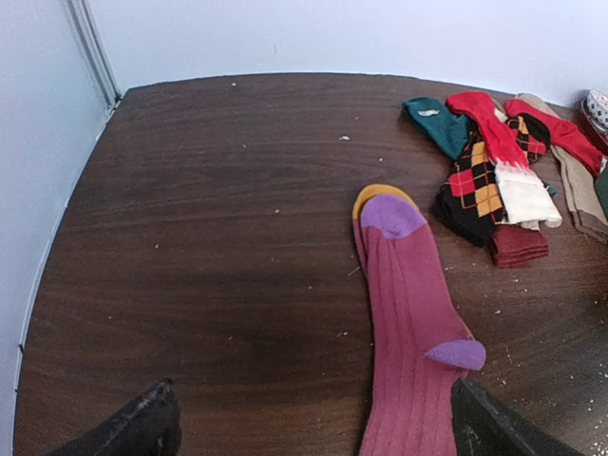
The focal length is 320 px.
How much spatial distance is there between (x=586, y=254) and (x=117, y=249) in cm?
56.7

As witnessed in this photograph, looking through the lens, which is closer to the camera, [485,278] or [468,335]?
[468,335]

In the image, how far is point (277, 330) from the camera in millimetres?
261

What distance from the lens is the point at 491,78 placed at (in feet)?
1.623

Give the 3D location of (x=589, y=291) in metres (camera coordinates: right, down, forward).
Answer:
(0.337, 0.066, 0.285)

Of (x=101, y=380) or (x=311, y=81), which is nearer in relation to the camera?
(x=101, y=380)

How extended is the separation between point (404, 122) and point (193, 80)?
1.149ft

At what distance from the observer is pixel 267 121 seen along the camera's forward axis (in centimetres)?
40.7

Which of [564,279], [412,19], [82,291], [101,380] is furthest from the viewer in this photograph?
[412,19]

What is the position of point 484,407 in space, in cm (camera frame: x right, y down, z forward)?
(4.8, 4.7, 7.1)

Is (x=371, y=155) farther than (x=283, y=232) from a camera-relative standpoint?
Yes

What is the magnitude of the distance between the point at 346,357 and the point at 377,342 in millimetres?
29

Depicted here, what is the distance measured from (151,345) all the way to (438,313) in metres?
0.254

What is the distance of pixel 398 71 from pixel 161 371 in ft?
1.826

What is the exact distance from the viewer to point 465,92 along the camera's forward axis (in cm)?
45.4

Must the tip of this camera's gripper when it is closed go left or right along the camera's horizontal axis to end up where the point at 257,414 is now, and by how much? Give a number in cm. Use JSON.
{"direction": "left", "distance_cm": 4.4}

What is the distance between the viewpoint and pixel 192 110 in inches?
16.59

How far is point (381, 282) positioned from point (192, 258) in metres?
0.179

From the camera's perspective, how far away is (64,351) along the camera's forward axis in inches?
9.14

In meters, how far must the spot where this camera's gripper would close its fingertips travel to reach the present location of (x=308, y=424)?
0.158

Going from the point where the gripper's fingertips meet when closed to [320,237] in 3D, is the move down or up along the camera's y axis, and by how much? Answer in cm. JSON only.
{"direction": "up", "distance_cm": 5.2}

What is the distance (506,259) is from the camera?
11.68 inches

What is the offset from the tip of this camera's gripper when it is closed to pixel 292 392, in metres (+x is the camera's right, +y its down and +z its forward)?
(-0.017, 0.072, 0.140)

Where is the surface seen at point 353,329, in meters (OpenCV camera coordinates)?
(0.035, 0.079, 0.264)

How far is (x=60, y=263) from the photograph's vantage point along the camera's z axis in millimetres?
282

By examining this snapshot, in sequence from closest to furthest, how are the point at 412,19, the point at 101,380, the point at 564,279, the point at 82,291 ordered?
the point at 101,380, the point at 82,291, the point at 564,279, the point at 412,19

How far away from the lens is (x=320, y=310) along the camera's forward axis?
0.894 ft
